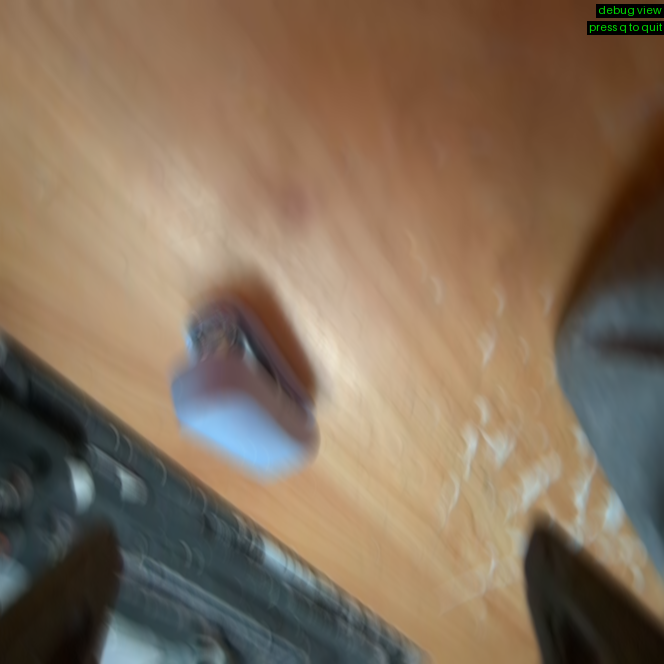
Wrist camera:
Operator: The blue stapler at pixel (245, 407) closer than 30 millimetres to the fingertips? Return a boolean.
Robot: false
